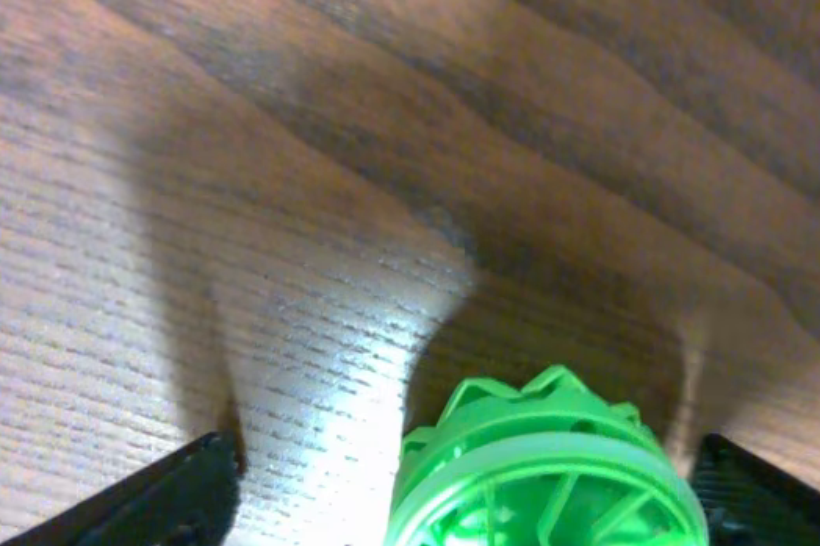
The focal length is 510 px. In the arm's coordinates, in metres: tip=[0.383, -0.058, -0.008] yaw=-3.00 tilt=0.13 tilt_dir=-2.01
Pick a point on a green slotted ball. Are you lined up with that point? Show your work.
Green slotted ball: at (546, 479)
Where the gripper would land: (450, 461)
Gap right in the image: about 0.013 m
Gap up in the image: about 0.012 m (as if seen from straight overhead; perspective puts the point's pixel below the landing spot)
Image right, in the arm's axes = (cos(yaw), sin(yaw)) = (cos(-3.00), sin(-3.00)) = (-0.990, -0.141)
Image up, in the arm's axes = (-sin(yaw), cos(yaw)) = (0.141, -0.990)
Move = gap right * image right + gap up * image up = 0.013 * (-0.990, -0.141) + 0.012 * (0.141, -0.990) = (-0.011, -0.014) m
New position = tip + move = (0.383, -0.058) + (-0.011, -0.014) = (0.372, -0.072) m
Distance to move = sqrt((-0.011)^2 + (-0.014)^2) = 0.018 m
Lined up (within 0.02 m)? 0.018 < 0.02, so yes
